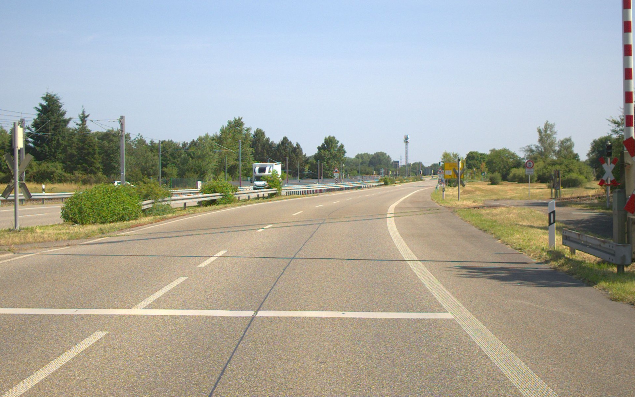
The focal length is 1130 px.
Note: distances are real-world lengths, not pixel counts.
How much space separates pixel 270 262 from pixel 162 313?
24.4 ft

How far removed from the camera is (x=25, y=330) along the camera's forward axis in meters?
11.2

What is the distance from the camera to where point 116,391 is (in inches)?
316

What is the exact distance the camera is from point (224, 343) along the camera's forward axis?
10.5 metres

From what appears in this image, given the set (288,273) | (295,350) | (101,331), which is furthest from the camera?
(288,273)

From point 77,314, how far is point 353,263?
313 inches

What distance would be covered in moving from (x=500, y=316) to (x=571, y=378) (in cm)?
384

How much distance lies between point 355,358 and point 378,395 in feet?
5.01

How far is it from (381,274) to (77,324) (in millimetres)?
7059

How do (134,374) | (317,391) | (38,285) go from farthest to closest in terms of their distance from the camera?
1. (38,285)
2. (134,374)
3. (317,391)

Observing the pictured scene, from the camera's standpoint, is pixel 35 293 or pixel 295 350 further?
pixel 35 293

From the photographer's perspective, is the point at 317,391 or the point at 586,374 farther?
the point at 586,374

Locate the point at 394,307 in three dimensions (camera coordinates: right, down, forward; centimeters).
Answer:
(93, 132, 1337)

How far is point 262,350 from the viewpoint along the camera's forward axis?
9978mm

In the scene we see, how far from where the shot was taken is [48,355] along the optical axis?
9.62 m

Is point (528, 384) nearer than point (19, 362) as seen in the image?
Yes

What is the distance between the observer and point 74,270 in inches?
711

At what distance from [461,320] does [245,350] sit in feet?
10.3

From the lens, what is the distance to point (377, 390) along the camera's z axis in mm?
8200

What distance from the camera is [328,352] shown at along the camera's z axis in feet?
32.8

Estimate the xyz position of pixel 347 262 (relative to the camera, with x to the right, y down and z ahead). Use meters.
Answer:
(0.55, 1.19, 19.93)

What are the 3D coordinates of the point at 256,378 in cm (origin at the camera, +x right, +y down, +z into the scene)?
(-45, 138, 859)

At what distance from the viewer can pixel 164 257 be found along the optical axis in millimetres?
20847
